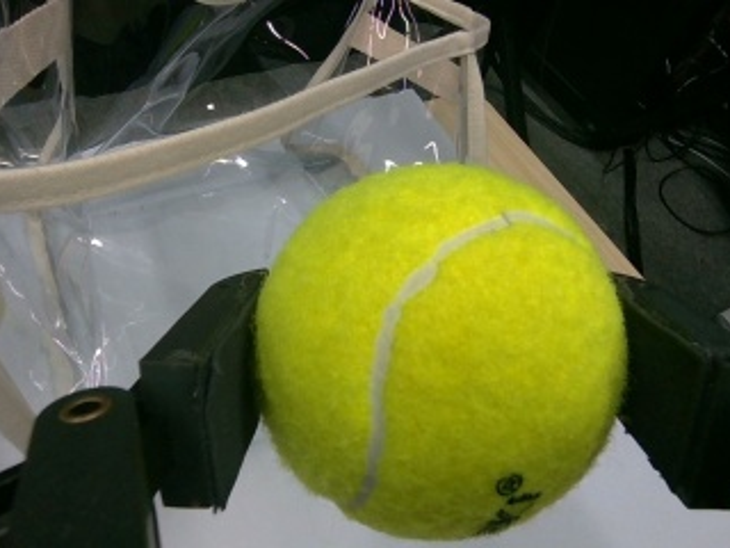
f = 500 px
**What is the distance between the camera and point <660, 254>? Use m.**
roughly 1.328 m

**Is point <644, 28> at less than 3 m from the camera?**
yes

